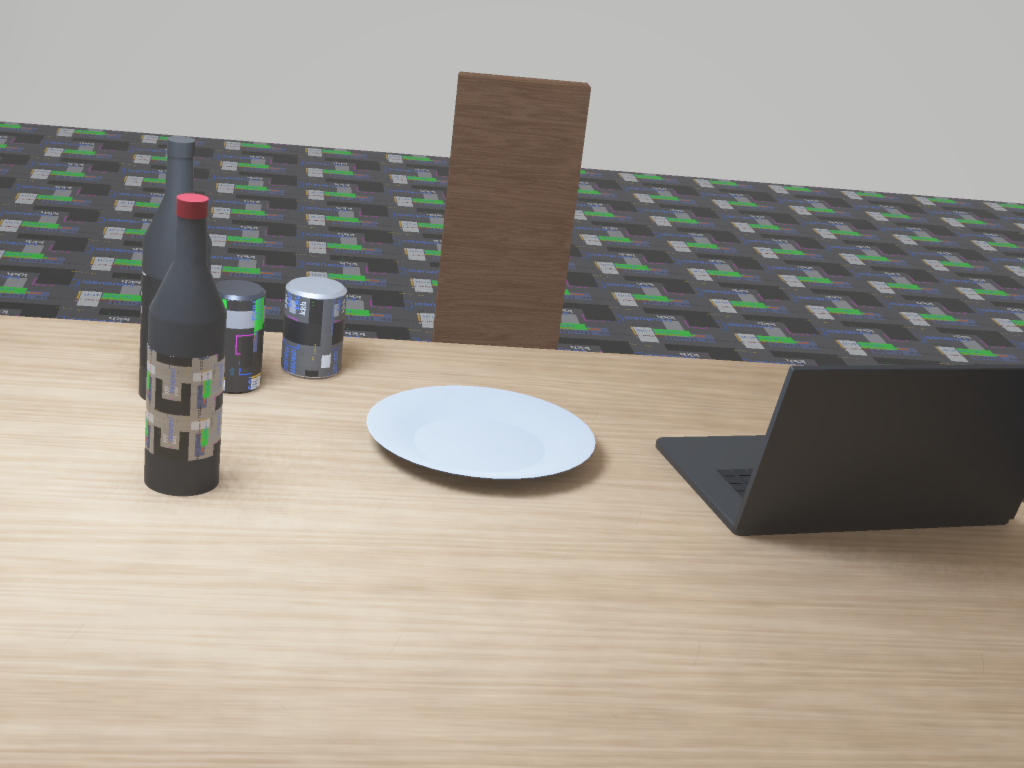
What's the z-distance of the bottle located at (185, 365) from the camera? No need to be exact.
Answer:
That's 1.6 m.
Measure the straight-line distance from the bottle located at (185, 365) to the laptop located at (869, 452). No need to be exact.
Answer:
Roughly 0.7 m in a straight line.
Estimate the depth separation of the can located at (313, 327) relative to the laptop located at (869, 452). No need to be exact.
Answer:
It's 0.3 m farther away.
